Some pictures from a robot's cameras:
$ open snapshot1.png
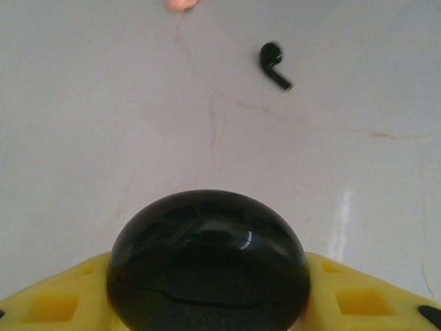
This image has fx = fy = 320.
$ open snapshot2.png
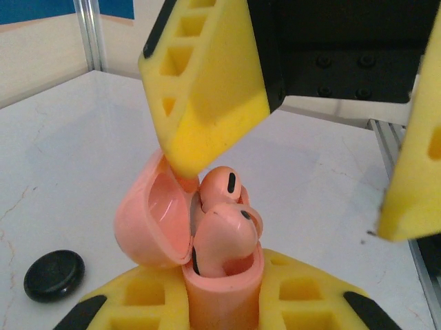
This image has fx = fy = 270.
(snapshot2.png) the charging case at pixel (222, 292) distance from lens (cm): 6
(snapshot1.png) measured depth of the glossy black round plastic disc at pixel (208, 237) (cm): 7
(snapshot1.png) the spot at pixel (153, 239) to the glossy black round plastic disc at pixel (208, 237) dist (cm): 1
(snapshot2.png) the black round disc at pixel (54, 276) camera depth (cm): 25
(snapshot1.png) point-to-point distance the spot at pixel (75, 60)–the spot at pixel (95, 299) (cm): 17
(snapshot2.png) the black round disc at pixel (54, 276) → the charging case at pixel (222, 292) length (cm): 25
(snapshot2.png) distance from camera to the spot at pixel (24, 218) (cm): 31
